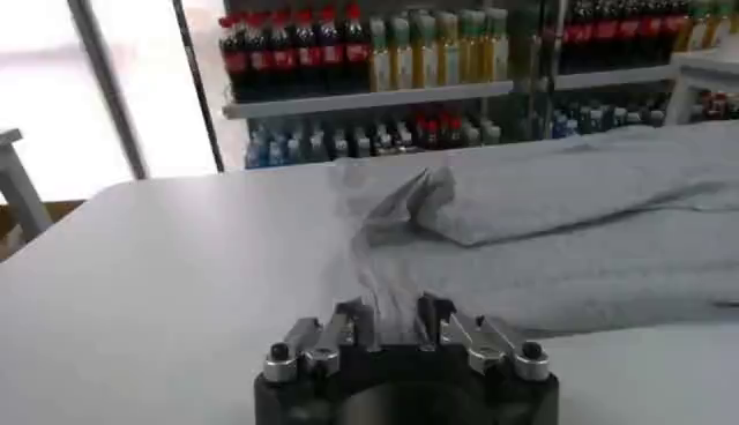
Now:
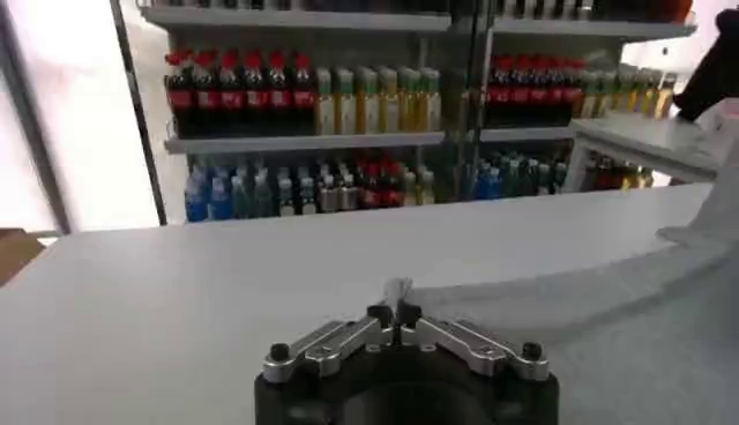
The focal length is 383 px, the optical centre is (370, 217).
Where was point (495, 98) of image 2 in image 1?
[575, 37]
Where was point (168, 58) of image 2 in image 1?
[221, 21]
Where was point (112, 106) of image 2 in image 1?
[179, 79]
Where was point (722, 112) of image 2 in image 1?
out of view
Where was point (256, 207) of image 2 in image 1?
hidden
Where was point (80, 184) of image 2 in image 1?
[157, 155]
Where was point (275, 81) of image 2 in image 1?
[327, 36]
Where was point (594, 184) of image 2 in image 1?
hidden
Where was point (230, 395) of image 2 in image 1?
[245, 349]
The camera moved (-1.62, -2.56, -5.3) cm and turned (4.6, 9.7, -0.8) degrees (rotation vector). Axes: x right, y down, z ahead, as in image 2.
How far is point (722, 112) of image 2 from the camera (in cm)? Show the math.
Match in image 1: out of view, so can't triangulate
Estimated depth ≈ 87.5 cm
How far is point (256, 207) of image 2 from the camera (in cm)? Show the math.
Match in image 1: hidden, so can't triangulate
Estimated depth ≈ 127.8 cm
